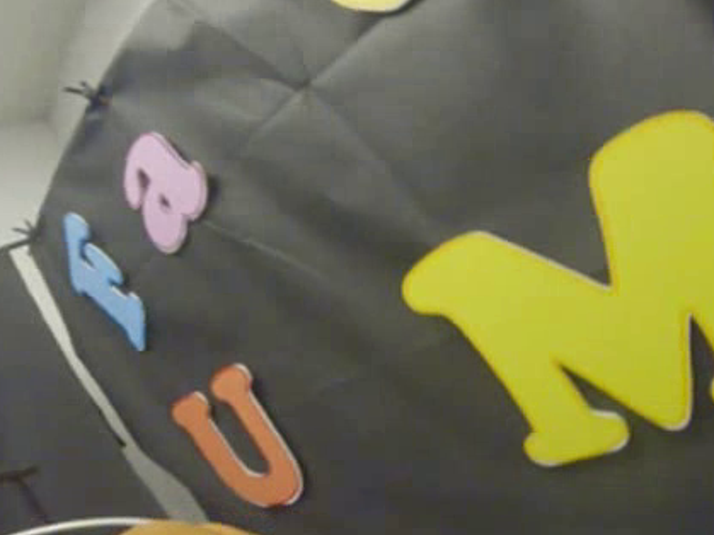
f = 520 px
[INFO] sensor-to-pixel [679, 447] distance: 15.0 inches
[INFO] 3D dist pixel [150, 154] to pixel [644, 355]: 26.4 inches
[INFO] closer: pixel [644, 355] or pixel [605, 474]: pixel [644, 355]
